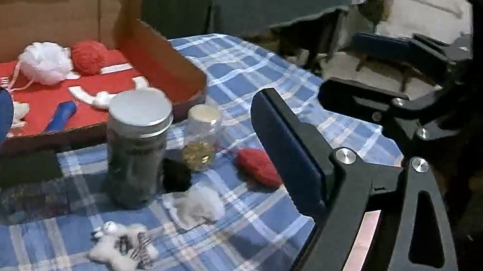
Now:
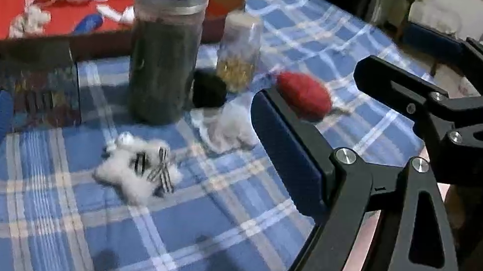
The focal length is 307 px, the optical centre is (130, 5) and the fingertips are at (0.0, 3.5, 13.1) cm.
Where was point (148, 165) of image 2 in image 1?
[130, 246]
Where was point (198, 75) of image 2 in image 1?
[167, 161]
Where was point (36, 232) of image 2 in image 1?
out of view
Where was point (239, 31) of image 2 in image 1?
[201, 124]
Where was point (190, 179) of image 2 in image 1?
[165, 253]
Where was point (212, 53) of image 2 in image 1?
[178, 133]
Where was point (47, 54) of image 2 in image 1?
[39, 171]
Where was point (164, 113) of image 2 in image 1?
[140, 200]
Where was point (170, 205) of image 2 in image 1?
out of view
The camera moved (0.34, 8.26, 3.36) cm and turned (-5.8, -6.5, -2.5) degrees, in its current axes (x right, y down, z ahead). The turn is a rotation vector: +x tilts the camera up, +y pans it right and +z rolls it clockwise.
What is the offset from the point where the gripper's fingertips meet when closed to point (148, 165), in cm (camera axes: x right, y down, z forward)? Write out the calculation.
In image 1: (130, 246)
Lens distortion: too large to triangulate
Depth by eye ≈ 20.6 cm
Right of the camera ≈ 1.3 cm
Down from the camera ≈ 12.0 cm
From the fingertips = (right, down, depth) − fingertips = (1.3, 12.0, 20.6) − (0.0, 3.5, 13.1) = (1.3, 8.5, 7.5) cm
Between the fingers? no
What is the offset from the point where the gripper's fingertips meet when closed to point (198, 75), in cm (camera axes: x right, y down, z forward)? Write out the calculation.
In image 1: (167, 161)
Lens distortion: too large to triangulate
Depth by eye ≈ 28.7 cm
Right of the camera ≈ 6.7 cm
Down from the camera ≈ 6.8 cm
From the fingertips = (right, down, depth) − fingertips = (6.7, 6.8, 28.7) − (0.0, 3.5, 13.1) = (6.7, 3.3, 15.6) cm
Between the fingers? no
